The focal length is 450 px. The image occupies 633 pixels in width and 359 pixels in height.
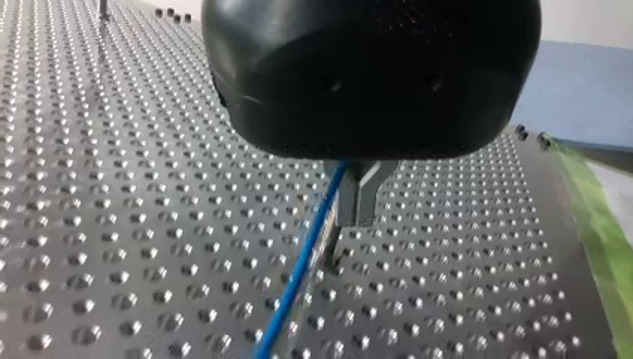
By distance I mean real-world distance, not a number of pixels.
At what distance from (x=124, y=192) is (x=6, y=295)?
0.289ft

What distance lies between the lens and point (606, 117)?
2.182 feet

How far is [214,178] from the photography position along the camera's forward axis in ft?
0.905

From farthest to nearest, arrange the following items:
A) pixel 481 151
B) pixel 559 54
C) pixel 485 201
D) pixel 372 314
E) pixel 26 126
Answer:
pixel 559 54 > pixel 481 151 > pixel 485 201 > pixel 26 126 > pixel 372 314

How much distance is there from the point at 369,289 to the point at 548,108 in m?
0.598

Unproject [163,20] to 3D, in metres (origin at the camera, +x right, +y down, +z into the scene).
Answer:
(-0.217, -0.238, 0.625)

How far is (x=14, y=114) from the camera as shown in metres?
0.281

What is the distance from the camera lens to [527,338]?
0.715 ft

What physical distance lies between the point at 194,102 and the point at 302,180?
0.141 m

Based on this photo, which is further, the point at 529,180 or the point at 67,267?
the point at 529,180

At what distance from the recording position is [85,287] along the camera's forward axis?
0.175 metres

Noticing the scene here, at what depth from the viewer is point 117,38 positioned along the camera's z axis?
0.492 metres

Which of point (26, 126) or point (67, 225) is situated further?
point (26, 126)

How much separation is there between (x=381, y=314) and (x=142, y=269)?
0.348ft

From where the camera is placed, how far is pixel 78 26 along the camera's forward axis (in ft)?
1.613

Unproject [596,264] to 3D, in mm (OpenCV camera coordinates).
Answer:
(187, 48, 310)

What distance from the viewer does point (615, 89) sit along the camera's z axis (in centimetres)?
76.2
